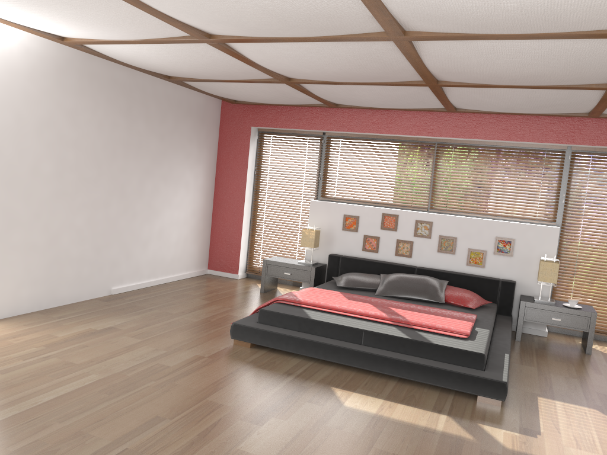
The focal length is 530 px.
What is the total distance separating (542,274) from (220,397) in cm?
372

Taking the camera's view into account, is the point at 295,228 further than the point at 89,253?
Yes

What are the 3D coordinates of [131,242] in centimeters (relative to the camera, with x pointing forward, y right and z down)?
(592, -194, 16)

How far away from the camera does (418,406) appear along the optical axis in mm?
3510

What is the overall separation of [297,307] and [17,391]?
7.45 ft

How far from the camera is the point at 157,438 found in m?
2.77

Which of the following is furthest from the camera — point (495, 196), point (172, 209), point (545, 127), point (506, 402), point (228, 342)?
point (172, 209)

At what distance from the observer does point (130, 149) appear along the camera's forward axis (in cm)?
573

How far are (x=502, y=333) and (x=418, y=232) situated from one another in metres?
1.67

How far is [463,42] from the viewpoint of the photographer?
326 centimetres

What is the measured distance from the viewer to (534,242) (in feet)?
18.9

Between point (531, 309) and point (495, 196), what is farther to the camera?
point (495, 196)

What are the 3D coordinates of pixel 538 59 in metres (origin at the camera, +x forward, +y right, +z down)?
(3.34, 1.50, -1.07)

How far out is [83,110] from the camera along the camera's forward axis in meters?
5.06

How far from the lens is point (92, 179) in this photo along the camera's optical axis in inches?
207

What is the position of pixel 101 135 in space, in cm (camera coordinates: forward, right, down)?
(531, -204, -93)

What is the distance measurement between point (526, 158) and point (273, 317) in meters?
3.57

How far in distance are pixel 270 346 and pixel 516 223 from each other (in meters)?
3.20

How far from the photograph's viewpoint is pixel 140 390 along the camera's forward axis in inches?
132

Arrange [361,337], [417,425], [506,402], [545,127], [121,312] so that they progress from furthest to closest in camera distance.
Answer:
[545,127]
[121,312]
[361,337]
[506,402]
[417,425]

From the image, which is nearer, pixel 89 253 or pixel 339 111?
pixel 89 253

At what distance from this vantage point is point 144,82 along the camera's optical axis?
5807 millimetres

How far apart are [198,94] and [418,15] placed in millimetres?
4443
